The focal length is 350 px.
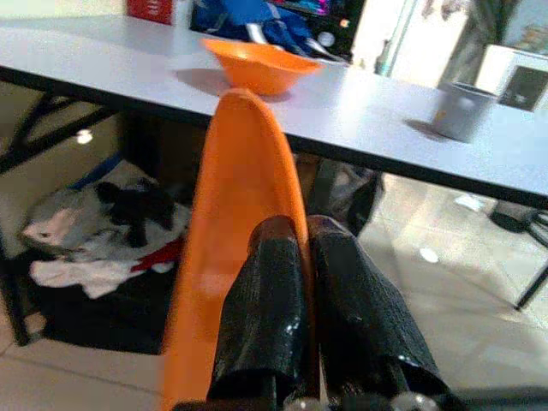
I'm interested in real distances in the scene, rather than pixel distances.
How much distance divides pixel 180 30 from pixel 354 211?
870 millimetres

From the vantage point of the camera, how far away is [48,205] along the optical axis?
0.86 m

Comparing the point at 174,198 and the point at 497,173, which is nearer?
the point at 497,173

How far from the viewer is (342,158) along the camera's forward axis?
447 mm

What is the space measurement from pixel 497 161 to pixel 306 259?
558mm

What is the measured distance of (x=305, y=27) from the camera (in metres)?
1.13

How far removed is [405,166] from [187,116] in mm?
281

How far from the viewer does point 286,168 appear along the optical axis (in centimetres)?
9.4

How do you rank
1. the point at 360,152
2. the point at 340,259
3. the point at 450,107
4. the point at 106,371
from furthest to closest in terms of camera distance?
1. the point at 106,371
2. the point at 450,107
3. the point at 360,152
4. the point at 340,259

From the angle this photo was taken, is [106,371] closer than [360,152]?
No

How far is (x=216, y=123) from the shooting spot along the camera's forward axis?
0.16 metres

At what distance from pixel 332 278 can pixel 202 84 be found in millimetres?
520

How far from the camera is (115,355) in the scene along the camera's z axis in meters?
0.85

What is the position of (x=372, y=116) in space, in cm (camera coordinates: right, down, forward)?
(16.8, -14.4, 58.8)

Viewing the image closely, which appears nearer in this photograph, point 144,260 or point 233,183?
point 233,183

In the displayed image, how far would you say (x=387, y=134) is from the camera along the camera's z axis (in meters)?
0.52

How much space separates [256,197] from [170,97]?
354 mm

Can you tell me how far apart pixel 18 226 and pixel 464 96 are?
3.218 feet

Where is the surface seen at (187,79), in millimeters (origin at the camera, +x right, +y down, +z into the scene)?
(-135, -194, 548)

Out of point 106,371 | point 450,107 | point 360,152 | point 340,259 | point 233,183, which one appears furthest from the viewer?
point 106,371

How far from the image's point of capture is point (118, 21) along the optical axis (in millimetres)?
894

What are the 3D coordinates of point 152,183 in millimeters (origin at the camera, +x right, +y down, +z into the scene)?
(-359, -55, 1034)

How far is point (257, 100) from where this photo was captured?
0.394 ft
